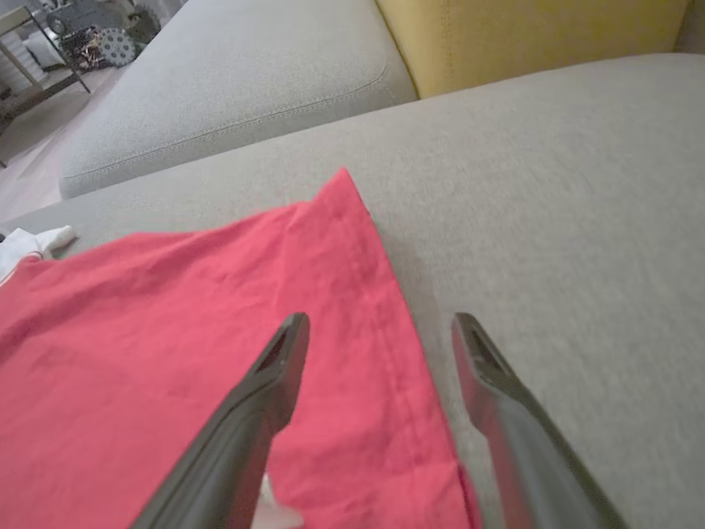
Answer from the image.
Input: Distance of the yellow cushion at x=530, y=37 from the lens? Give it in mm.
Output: 402 millimetres
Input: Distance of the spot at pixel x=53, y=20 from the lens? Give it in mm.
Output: 2382 millimetres
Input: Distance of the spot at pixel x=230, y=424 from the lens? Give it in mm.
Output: 71 millimetres
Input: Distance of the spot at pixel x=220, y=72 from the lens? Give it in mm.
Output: 570 millimetres
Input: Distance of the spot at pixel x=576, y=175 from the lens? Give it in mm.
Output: 215 millimetres
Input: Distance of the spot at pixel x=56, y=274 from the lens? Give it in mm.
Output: 266 millimetres
